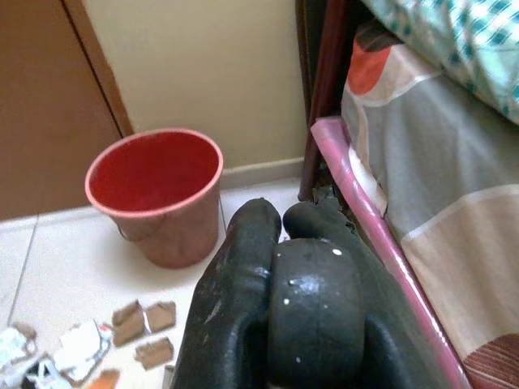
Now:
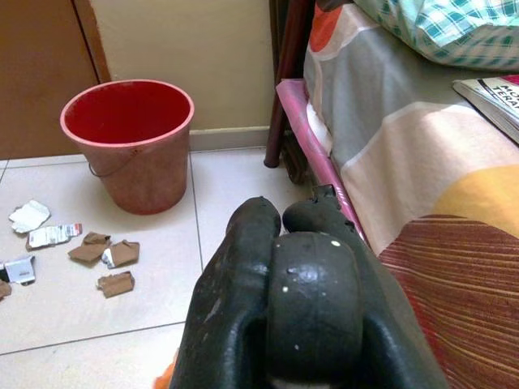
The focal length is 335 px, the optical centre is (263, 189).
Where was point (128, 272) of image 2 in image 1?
[166, 339]
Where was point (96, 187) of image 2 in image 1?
[127, 244]
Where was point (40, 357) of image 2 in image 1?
out of view
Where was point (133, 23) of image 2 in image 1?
[152, 73]
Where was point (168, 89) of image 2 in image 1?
[193, 139]
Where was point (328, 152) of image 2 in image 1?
[381, 212]
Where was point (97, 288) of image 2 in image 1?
[136, 359]
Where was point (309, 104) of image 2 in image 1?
[351, 149]
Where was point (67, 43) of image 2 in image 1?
[86, 101]
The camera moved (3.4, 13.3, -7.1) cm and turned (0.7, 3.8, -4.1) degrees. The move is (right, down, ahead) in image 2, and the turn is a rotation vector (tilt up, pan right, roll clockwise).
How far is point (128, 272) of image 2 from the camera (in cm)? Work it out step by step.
Match in image 1: (166, 339)
Lens distortion: small
With the camera's turn undone = (166, 339) rotated by (-0.7, -3.8, 4.1) degrees = (130, 339)
Parallax in y = 339 - 272 = 67 px
Pixels from centre = 339 - 189 = 150 px
Depth = (focal length × move down - pixels from centre × move ahead) / parallax = (335 × 13.3 - 150 × (-7.1)) / 67 = (4455.5 - (-1065)) / 67 = 5520.5 / 67 = 82.4 cm
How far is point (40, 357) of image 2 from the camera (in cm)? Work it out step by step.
Match in image 1: out of view, so can't triangulate
Depth by eye ≈ 69.2 cm
